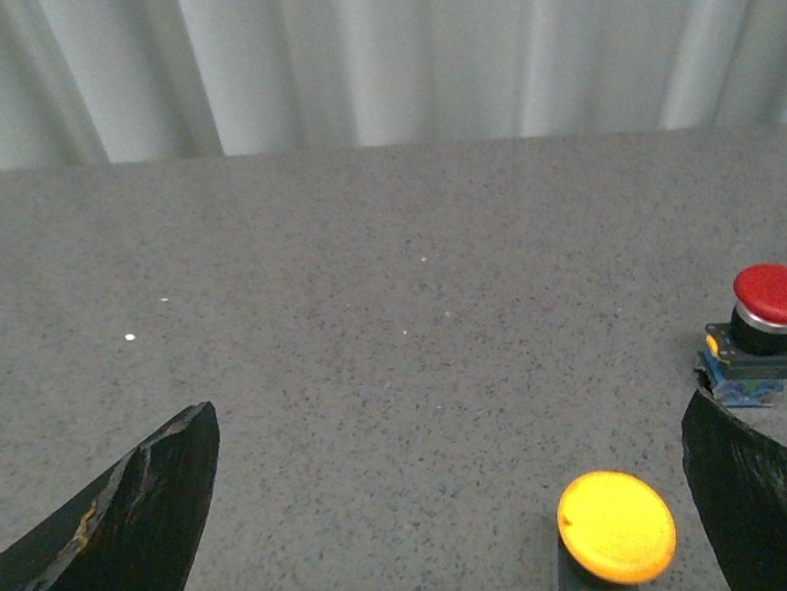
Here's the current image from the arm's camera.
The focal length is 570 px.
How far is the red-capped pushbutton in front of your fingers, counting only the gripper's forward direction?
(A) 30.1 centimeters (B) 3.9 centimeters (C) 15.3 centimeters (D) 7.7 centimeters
(C) 15.3 centimeters
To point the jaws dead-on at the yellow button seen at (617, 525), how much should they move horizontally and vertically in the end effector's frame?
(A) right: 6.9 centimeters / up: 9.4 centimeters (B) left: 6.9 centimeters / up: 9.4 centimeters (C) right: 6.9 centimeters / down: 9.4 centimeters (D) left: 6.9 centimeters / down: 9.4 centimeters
(C) right: 6.9 centimeters / down: 9.4 centimeters
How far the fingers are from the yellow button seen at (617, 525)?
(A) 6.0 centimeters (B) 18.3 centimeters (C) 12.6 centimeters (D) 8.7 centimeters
(C) 12.6 centimeters
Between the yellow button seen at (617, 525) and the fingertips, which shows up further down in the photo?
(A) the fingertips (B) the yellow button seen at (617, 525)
(B) the yellow button seen at (617, 525)
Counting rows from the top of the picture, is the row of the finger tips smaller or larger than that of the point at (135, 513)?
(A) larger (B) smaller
(B) smaller
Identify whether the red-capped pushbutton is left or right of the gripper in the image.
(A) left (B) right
(B) right
